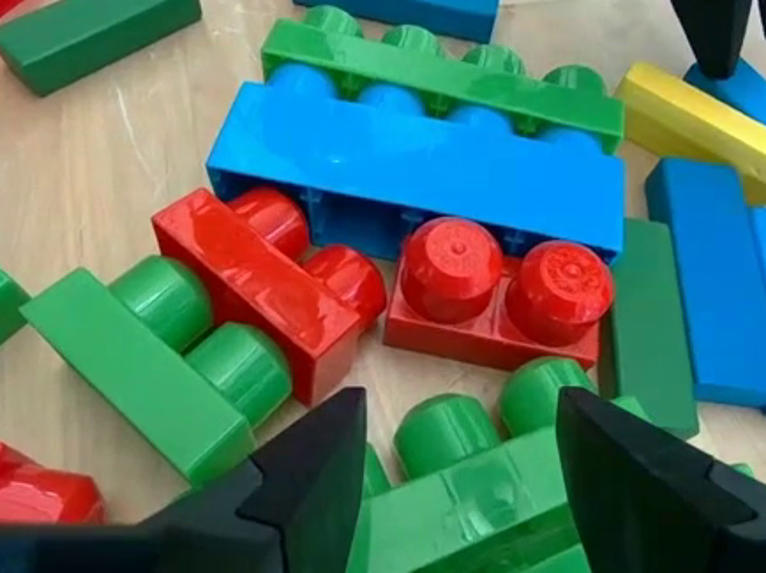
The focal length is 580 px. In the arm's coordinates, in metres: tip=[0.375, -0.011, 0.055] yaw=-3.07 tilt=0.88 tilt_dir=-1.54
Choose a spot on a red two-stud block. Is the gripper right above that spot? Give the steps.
Red two-stud block: at (488, 309)
Going straight down, the gripper lands at: (448, 457)
Gap right in the picture ~ 0.014 m
Gap up in the picture ~ 0.046 m
Picture right, in the arm's axes = (cos(yaw), sin(yaw)) = (cos(-3.07), sin(-3.07)) = (-0.997, -0.072)
Picture up, in the arm's axes = (-sin(yaw), cos(yaw)) = (0.072, -0.997)
Move = gap right * picture right + gap up * picture up = 0.014 * (-0.997, -0.072) + 0.046 * (0.072, -0.997) = (-0.011, -0.047) m
Target = tip + move = (0.375, -0.011) + (-0.011, -0.047) = (0.364, -0.058) m
Distance to move = sqrt((-0.011)**2 + (-0.047)**2) = 0.048 m
Lined up (within 0.02 m)? 0.048 >= 0.02, so no
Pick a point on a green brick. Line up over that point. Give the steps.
Green brick: at (558, 101)
Going straight down, the gripper lands at: (448, 457)
Gap right in the picture ~ 0.042 m
Gap up in the picture ~ 0.122 m
Picture right, in the arm's axes = (cos(yaw), sin(yaw)) = (cos(-3.07), sin(-3.07)) = (-0.997, -0.072)
Picture up, in the arm's axes = (-sin(yaw), cos(yaw)) = (0.072, -0.997)
Move = gap right * picture right + gap up * picture up = 0.042 * (-0.997, -0.072) + 0.122 * (0.072, -0.997) = (-0.033, -0.125) m
Target = tip + move = (0.375, -0.011) + (-0.033, -0.125) = (0.342, -0.136) m
Distance to move = sqrt((-0.033)**2 + (-0.125)**2) = 0.129 m
Lined up before the move (within 0.02 m)? 0.129 >= 0.02, so no
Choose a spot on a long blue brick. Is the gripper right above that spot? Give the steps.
Long blue brick: at (696, 201)
Going straight down, the gripper lands at: (448, 457)
Gap right in the picture ~ 0.093 m
Gap up in the picture ~ 0.096 m
Picture right, in the arm's axes = (cos(yaw), sin(yaw)) = (cos(-3.07), sin(-3.07)) = (-0.997, -0.072)
Picture up, in the arm's axes = (-sin(yaw), cos(yaw)) = (0.072, -0.997)
Move = gap right * picture right + gap up * picture up = 0.093 * (-0.997, -0.072) + 0.096 * (0.072, -0.997) = (-0.086, -0.102) m
Target = tip + move = (0.375, -0.011) + (-0.086, -0.102) = (0.289, -0.113) m
Distance to move = sqrt((-0.086)**2 + (-0.102)**2) = 0.133 m
Lined up (within 0.02 m)? 0.133 >= 0.02, so no
